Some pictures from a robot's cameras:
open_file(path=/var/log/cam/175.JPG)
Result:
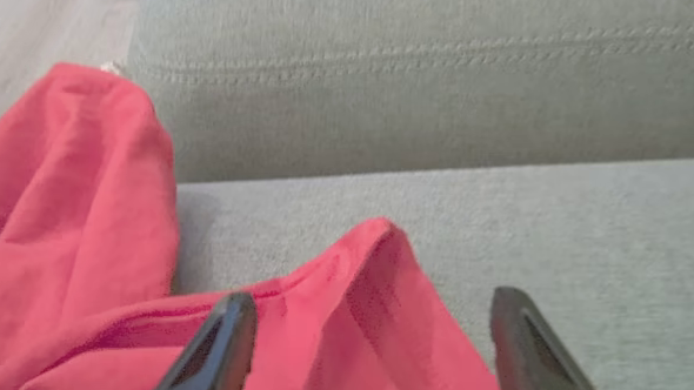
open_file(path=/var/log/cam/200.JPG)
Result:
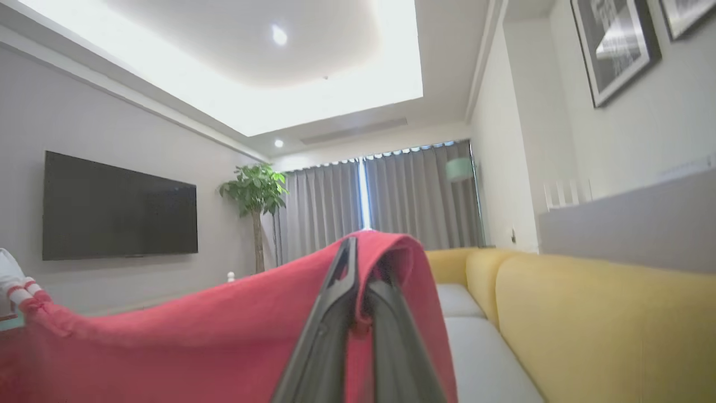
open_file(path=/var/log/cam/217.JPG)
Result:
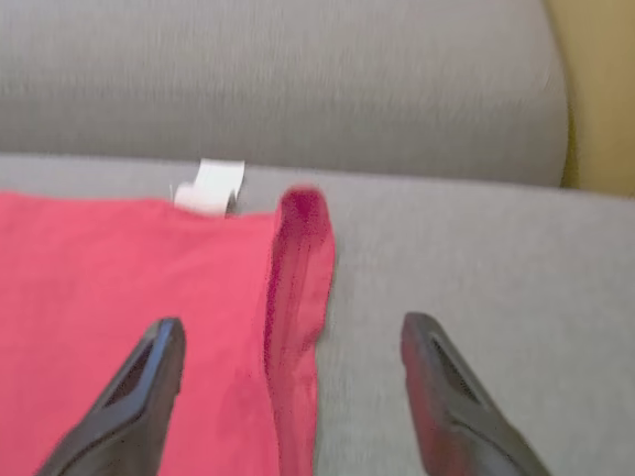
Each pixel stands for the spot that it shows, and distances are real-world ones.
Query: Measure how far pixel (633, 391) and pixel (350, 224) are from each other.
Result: 13.8 cm
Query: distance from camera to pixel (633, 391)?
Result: 21.2 cm
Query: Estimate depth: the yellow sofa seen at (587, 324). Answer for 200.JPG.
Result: 55.2 cm
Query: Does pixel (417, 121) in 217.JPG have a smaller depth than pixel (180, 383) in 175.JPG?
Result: no
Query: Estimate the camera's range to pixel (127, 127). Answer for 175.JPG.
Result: 22.2 cm
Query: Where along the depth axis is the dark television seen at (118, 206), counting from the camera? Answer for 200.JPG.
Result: 207.9 cm
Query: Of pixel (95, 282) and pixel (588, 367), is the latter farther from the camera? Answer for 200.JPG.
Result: no
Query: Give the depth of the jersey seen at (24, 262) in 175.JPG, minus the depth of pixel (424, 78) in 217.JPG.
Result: -22.4 cm
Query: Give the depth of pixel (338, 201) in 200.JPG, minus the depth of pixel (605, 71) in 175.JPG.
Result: 368.9 cm
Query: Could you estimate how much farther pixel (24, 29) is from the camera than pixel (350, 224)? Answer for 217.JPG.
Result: 14.7 cm
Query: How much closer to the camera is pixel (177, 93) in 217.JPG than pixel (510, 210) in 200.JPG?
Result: 168.8 cm
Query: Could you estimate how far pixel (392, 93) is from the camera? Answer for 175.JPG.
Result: 32.2 cm
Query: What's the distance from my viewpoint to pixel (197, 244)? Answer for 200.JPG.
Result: 274.2 cm
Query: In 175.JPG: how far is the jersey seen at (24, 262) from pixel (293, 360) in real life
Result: 9.4 cm
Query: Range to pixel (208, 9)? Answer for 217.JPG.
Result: 42.7 cm
